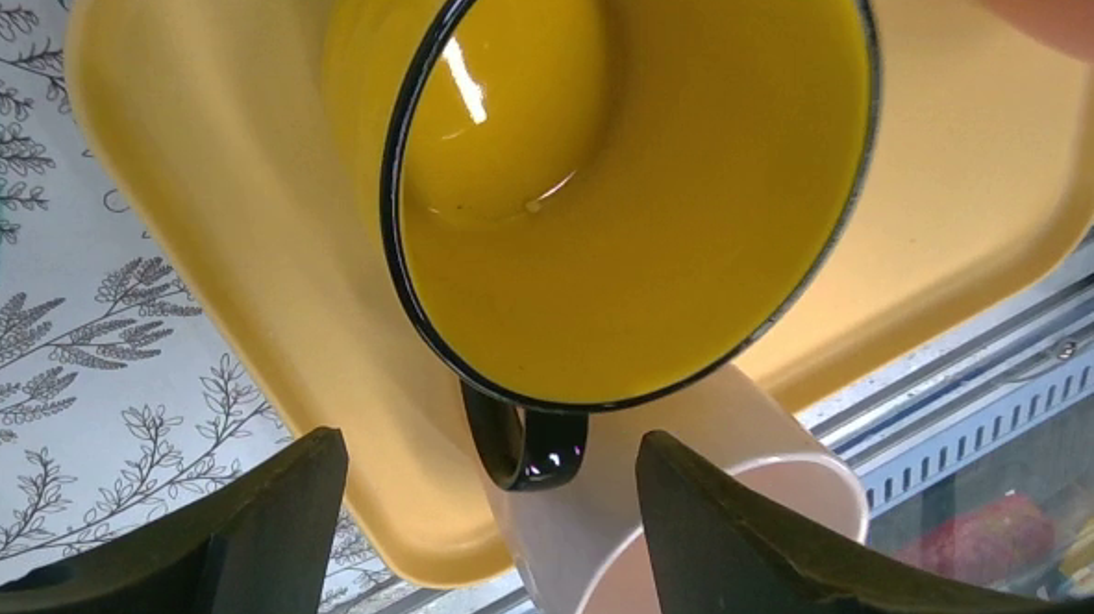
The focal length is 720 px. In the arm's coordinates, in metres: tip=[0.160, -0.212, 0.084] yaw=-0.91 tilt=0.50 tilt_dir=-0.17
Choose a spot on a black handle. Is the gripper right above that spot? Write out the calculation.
Black handle: pixel (528, 448)
Spot straight below the gripper: (399, 297)
Gap right in the picture ≈ 0.007 m
Gap up in the picture ≈ -0.001 m
Picture right, in the arm's axes = (cos(yaw), sin(yaw)) = (cos(-0.91), sin(-0.91)) = (0.614, -0.790)
Picture up, in the arm's axes = (-sin(yaw), cos(yaw)) = (0.790, 0.614)
Move = gap right × picture right + gap up × picture up = 0.007 × (0.614, -0.790) + (-0.001) × (0.790, 0.614) = (0.004, -0.006) m
Target = tip + move = (0.160, -0.212) + (0.004, -0.006) = (0.164, -0.218) m
Length of the move = √(0.004² + (-0.006)²) = 0.007 m
Lined up (within 0.02 m)? 0.007 < 0.02, so yes
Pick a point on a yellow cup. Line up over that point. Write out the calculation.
Yellow cup: pixel (602, 102)
Spot straight below the gripper: (399, 297)
Gap right in the picture ≈ 0.055 m
Gap up in the picture ≈ 0.052 m
Picture right, in the arm's axes = (cos(yaw), sin(yaw)) = (cos(-0.91), sin(-0.91)) = (0.614, -0.790)
Picture up, in the arm's axes = (-sin(yaw), cos(yaw)) = (0.790, 0.614)
Move = gap right × picture right + gap up × picture up = 0.055 × (0.614, -0.790) + 0.052 × (0.790, 0.614) = (0.075, -0.012) m
Target = tip + move = (0.160, -0.212) + (0.075, -0.012) = (0.235, -0.224) m
Length of the move = √(0.075² + (-0.012)²) = 0.076 m
Lined up already (within 0.02 m)? 0.076 ≥ 0.02, so no
